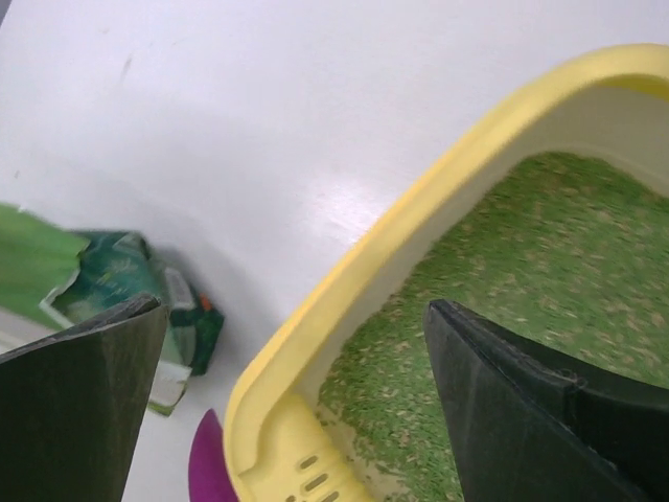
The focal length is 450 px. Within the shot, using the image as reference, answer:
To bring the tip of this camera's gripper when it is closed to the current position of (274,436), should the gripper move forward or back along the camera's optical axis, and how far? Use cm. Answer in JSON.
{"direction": "forward", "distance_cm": 13.3}

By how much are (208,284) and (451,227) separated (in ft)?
0.736

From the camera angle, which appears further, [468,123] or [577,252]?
[468,123]

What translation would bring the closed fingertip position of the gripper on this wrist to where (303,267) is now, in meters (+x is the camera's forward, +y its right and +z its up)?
(0.242, -0.014, 0.004)

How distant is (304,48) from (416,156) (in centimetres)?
15.5

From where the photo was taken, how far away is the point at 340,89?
40.3 centimetres

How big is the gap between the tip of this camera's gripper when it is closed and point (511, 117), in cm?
14.4

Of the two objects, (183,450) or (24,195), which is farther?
(24,195)

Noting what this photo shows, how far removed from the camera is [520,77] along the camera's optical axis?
1.165 feet

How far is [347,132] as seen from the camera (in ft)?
1.296

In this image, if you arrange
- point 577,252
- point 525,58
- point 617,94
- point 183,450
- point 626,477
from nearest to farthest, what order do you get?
1. point 626,477
2. point 617,94
3. point 577,252
4. point 525,58
5. point 183,450

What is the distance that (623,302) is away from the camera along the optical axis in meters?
0.310

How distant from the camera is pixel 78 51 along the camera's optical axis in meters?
0.524

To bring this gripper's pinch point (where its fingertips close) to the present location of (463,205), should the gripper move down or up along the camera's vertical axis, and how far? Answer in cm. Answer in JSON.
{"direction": "up", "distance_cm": 5.1}

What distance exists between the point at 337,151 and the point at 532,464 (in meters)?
0.339

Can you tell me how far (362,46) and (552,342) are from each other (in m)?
0.286

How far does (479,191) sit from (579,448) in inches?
11.43

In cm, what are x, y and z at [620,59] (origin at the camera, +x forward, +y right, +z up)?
(19.7, 12.0, 8.1)

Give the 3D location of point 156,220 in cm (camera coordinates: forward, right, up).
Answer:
(45.0, -18.3, 3.2)

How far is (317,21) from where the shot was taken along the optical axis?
1.378 ft

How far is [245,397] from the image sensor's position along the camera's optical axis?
0.961ft

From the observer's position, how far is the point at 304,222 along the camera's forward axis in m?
0.397

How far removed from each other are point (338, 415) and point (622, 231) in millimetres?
243

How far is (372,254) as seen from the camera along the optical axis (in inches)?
10.74

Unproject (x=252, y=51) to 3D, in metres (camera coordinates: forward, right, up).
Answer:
(0.440, -0.082, 0.198)

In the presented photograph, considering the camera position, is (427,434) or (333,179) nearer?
(427,434)

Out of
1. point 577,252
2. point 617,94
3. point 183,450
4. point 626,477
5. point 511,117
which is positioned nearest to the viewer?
point 626,477
